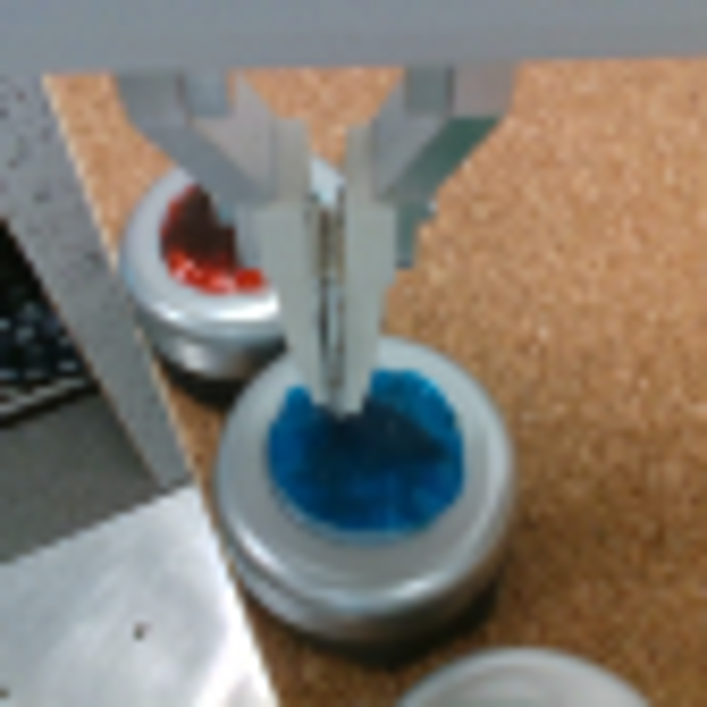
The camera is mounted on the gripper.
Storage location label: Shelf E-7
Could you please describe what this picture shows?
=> A robotic gripper with closed jaws is positioned over a round silver object with a blue center, with a similar red-centered object behind it and part of another pale rounded object at the bottom edge, all on a speckled brown surface.
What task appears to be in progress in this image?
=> Possibly pressing or touching a round object.
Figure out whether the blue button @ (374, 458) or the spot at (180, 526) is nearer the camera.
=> the blue button @ (374, 458)
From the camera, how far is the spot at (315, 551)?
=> 18.1 cm
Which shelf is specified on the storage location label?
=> Shelf E-7
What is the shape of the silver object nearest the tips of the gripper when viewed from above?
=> It is circular.
